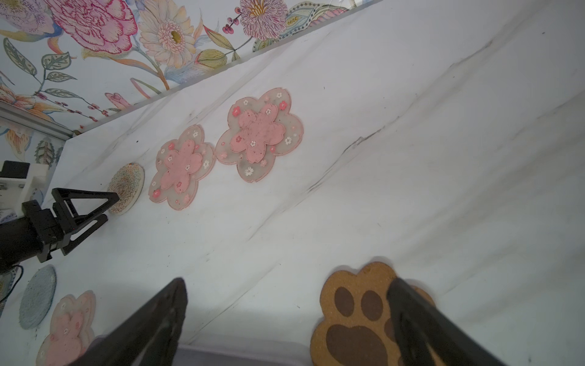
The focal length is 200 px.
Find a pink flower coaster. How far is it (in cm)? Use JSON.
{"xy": [263, 135], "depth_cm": 32.5}
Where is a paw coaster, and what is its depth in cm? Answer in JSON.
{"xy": [352, 339], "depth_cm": 19.9}
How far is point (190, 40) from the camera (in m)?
0.417
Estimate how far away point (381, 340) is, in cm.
19.1
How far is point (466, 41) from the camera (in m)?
0.249
